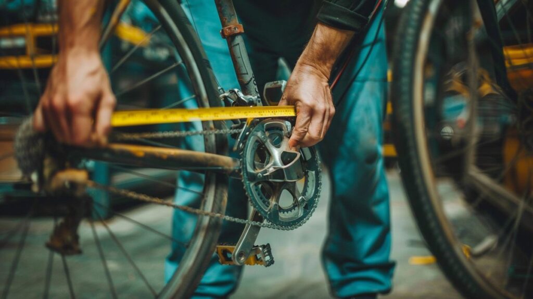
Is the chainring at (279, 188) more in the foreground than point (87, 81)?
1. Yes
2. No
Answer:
2
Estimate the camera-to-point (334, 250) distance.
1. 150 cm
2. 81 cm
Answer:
1
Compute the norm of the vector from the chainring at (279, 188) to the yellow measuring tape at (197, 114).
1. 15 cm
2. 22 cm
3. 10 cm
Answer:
2
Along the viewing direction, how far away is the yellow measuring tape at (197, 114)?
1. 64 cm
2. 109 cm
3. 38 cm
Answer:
2
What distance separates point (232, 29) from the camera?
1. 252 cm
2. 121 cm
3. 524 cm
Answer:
2
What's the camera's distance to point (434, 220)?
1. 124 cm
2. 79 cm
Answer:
1
